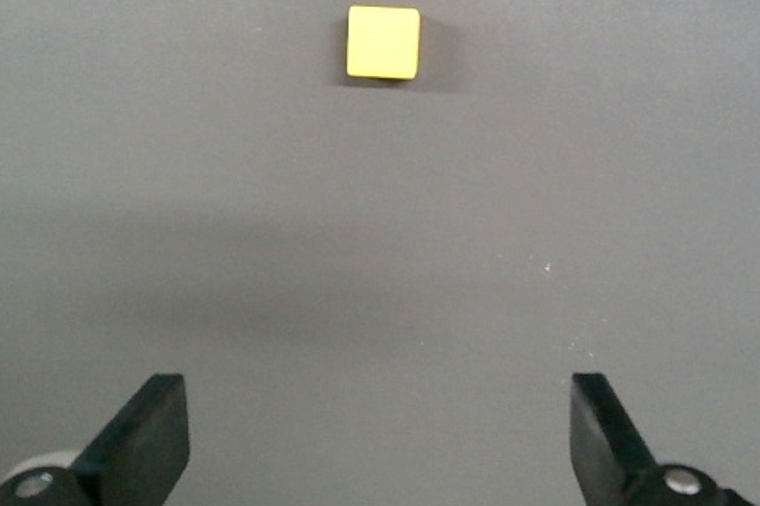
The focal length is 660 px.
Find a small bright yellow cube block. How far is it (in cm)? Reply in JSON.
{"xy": [383, 34], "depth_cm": 48.2}
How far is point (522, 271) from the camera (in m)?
0.555
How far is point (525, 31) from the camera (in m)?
0.521
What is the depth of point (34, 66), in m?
0.543
